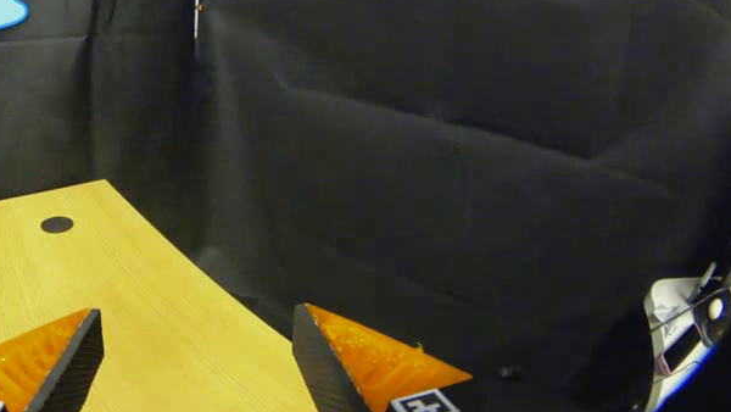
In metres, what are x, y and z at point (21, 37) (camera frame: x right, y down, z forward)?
(-0.546, -0.330, 0.432)

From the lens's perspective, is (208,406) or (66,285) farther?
(66,285)

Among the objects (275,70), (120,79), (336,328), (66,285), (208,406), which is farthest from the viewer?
(275,70)

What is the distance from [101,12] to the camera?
55.2 cm

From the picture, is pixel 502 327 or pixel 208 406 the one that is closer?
pixel 208 406

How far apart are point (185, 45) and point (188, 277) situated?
652mm

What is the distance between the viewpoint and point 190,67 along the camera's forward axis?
81.8cm

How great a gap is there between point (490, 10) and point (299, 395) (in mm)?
639

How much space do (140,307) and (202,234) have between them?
686 mm

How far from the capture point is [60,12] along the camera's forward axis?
478mm

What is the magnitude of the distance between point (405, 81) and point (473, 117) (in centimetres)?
13.8

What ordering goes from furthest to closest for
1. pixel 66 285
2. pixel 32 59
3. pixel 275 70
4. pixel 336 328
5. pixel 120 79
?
pixel 275 70, pixel 120 79, pixel 32 59, pixel 66 285, pixel 336 328

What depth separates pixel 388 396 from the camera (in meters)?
0.096

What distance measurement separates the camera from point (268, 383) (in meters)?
0.315

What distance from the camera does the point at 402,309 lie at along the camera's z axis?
79.5cm

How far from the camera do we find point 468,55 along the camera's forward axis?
0.612m

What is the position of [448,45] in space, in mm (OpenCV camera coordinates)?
(161, -283, 619)

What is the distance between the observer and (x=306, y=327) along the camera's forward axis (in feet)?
0.465

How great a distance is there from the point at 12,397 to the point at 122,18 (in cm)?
81.0

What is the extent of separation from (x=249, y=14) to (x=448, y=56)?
0.450 metres

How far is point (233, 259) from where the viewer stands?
0.986m

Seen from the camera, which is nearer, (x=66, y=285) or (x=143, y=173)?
(x=66, y=285)

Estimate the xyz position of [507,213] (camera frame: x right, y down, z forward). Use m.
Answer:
(0.248, 0.019, 0.660)
